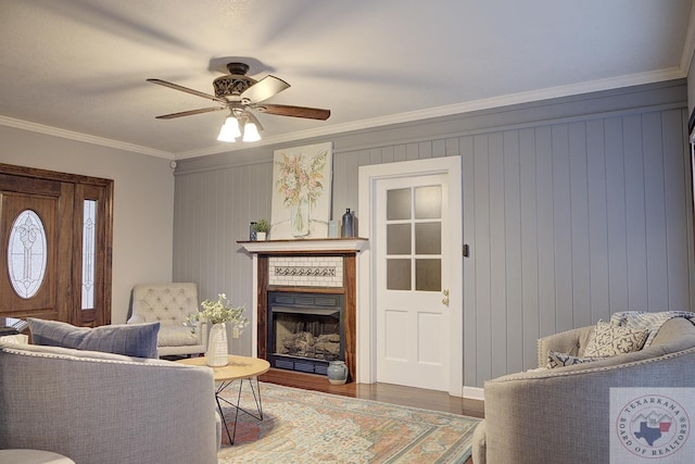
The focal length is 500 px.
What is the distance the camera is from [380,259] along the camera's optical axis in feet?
16.0

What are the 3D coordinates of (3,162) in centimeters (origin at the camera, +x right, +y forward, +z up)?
(-328, 475, 66)

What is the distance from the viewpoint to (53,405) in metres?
1.95

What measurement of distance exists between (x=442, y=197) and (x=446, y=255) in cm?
54

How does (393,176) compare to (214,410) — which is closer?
(214,410)

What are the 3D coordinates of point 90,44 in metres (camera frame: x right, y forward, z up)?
(-1.61, 3.12, 1.18)

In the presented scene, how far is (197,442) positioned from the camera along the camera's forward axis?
2.31 meters

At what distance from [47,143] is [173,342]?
94.9 inches

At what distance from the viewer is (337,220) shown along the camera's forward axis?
16.6 feet

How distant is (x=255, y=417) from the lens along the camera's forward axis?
3.68 m

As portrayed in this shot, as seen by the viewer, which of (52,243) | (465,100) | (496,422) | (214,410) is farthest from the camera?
(52,243)

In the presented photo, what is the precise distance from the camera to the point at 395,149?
4.77 meters

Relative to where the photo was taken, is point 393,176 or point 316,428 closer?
point 316,428

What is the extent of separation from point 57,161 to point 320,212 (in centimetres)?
280

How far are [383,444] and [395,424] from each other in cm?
40

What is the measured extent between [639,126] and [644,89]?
27cm

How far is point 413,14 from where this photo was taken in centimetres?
276

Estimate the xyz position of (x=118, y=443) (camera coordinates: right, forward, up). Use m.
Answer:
(-0.93, 2.02, -0.86)

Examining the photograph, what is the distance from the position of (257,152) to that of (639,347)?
14.3ft

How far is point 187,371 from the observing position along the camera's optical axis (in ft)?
7.44

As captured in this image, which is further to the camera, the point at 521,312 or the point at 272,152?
the point at 272,152

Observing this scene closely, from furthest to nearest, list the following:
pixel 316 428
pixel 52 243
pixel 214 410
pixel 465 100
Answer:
pixel 52 243 → pixel 465 100 → pixel 316 428 → pixel 214 410

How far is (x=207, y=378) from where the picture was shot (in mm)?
2381
